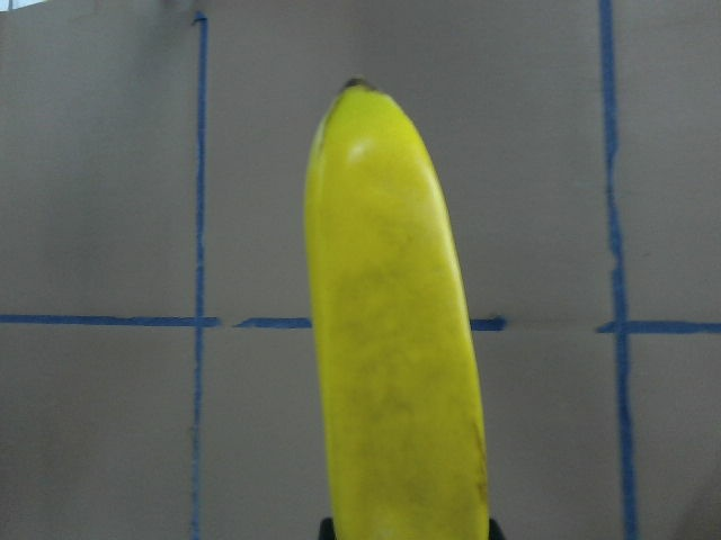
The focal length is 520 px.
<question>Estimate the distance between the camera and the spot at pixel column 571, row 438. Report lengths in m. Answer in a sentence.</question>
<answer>The z-distance from the camera to the spot at pixel column 571, row 438 is 0.416 m.</answer>
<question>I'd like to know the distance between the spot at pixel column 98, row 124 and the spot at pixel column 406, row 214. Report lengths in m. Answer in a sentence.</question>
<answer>Going straight from the spot at pixel column 98, row 124 to the spot at pixel column 406, row 214 covers 0.610 m.</answer>
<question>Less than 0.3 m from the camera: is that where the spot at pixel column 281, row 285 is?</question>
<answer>no</answer>
